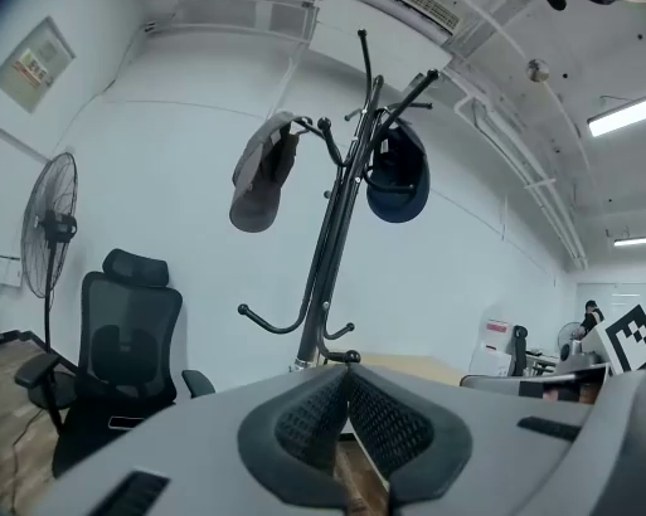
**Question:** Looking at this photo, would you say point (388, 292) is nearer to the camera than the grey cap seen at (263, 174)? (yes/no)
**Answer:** No

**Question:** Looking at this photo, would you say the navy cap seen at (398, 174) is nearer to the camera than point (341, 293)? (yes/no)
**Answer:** Yes

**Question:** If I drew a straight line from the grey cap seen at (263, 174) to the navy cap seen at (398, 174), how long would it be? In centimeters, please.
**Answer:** 33.0 centimeters

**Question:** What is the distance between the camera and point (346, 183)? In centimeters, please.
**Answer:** 36.6 centimeters

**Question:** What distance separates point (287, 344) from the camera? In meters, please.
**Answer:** 1.108 meters

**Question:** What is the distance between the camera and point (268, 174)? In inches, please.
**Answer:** 17.8 inches

